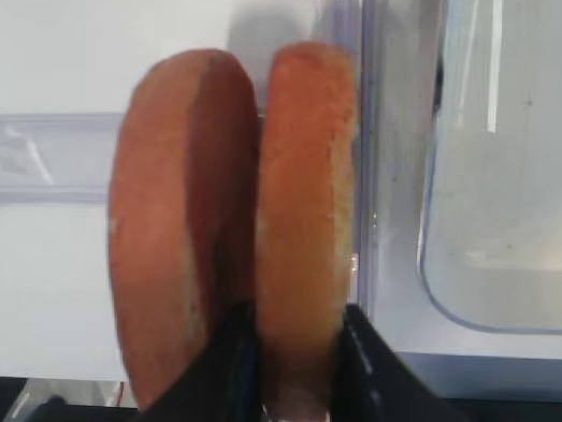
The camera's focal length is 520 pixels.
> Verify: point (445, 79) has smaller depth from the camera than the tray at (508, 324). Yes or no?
yes
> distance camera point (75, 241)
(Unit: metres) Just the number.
0.214
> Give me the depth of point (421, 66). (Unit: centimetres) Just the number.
16.5
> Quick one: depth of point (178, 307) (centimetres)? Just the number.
9.7
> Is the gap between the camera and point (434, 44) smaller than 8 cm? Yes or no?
no
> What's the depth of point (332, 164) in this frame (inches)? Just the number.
3.5
